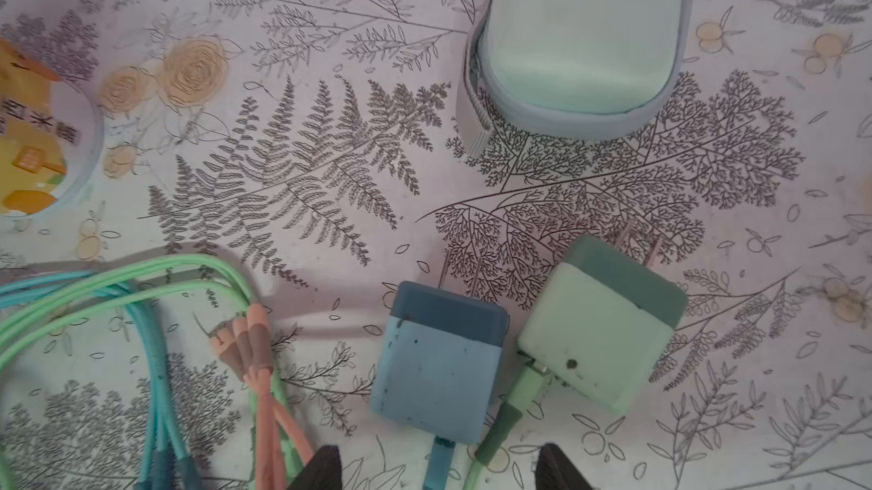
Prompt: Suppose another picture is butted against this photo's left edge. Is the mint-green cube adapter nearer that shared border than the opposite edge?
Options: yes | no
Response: no

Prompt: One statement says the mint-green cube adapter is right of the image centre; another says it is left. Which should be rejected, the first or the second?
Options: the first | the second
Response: the second

